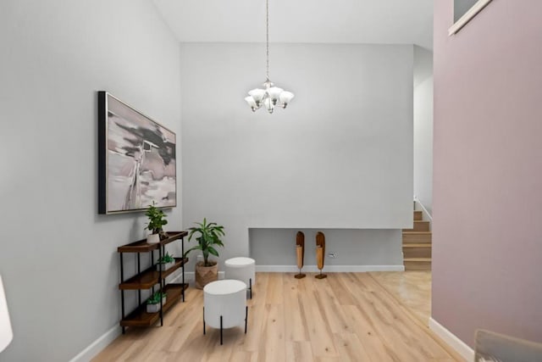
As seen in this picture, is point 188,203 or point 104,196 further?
point 188,203

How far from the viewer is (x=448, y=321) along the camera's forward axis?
8.17 ft

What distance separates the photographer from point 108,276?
2520mm

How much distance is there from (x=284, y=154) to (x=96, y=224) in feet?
9.03

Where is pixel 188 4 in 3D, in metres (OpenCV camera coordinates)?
(-0.96, -2.05, 3.49)

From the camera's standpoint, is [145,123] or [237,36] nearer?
[145,123]

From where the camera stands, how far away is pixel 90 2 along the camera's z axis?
2.29 metres

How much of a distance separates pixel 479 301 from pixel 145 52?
3.80 metres

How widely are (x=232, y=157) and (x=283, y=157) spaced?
2.49ft

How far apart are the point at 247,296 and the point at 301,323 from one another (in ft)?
3.03

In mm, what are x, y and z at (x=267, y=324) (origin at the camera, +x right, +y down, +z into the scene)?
(-37, 1374, 2877)

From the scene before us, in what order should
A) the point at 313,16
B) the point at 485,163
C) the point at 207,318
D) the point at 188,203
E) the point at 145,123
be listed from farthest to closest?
the point at 188,203 > the point at 313,16 > the point at 145,123 > the point at 207,318 > the point at 485,163

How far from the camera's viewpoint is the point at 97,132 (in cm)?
237

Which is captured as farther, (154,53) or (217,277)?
(217,277)

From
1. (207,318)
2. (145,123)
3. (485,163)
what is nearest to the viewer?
(485,163)

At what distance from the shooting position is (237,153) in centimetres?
448

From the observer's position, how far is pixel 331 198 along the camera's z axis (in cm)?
448

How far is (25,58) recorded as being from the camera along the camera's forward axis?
5.60 ft

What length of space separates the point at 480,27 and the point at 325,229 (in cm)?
332

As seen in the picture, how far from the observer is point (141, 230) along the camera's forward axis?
10.1 feet

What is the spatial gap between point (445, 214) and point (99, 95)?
3020 millimetres

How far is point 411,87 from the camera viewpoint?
14.7 ft

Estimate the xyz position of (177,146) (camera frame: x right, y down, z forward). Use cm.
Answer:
(-134, -50, 429)
